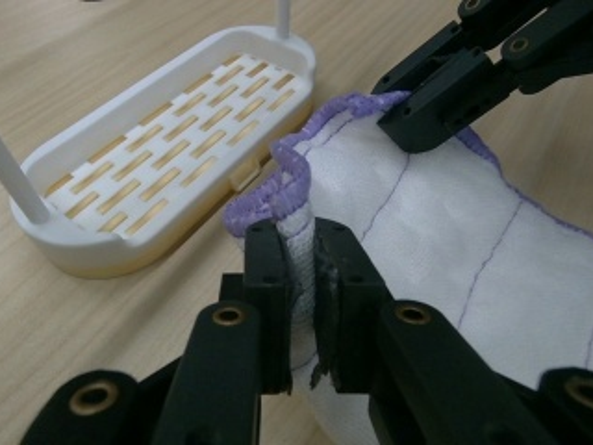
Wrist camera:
Comparing how far the white slotted tray @ (102, 260) and the spot at (584, 36) are from the camera, the nearer is the spot at (584, 36).
The white quilted cloth @ (462, 241) appears at a camera distance of 148 millimetres.
The spot at (30, 280) lies at roughly 153 millimetres from the camera.
From the camera's viewpoint, the closer of the spot at (275, 197) and the spot at (41, 381) is the spot at (275, 197).
The spot at (30, 280) and the white slotted tray @ (102, 260) are 36 millimetres apart.
The camera sees the spot at (121, 321) at a depth of 147 millimetres.
The range from the camera to the spot at (384, 191) is 143 millimetres.
